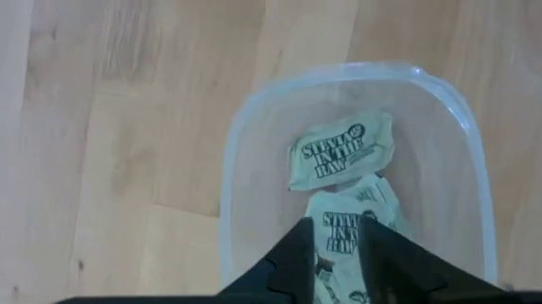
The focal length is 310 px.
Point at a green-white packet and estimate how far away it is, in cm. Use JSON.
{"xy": [341, 150], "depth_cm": 14.5}
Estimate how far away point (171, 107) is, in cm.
16.8
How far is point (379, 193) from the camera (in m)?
0.144
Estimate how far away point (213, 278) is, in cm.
16.9
